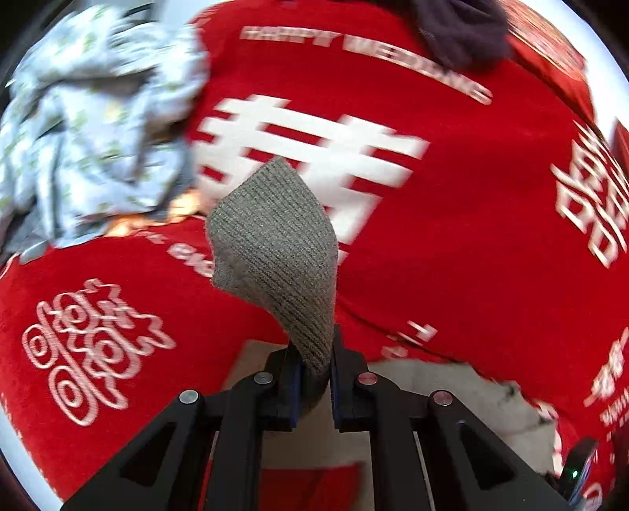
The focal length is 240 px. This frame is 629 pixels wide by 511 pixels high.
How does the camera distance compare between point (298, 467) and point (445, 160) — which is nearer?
point (298, 467)

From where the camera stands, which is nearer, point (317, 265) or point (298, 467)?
point (317, 265)

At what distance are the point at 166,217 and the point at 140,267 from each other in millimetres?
132

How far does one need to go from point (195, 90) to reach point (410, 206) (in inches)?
16.15

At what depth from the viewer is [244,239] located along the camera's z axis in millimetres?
68

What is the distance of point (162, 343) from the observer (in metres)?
0.218

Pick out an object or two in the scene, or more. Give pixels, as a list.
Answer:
- dark garment (460, 28)

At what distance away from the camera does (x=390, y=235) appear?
316 mm

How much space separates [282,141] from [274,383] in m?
0.342

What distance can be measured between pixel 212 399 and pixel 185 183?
420 millimetres

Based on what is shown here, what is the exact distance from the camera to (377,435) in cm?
5.0

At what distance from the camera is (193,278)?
1.001 feet

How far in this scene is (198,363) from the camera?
0.728 ft

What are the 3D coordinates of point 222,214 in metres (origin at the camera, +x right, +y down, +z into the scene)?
(-0.028, -0.016, 0.068)

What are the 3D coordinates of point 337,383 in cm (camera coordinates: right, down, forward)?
(0.7, 3.8, 7.4)

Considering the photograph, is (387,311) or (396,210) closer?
(396,210)

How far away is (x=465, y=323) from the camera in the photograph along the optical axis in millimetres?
304

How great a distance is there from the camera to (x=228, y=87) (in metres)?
0.346
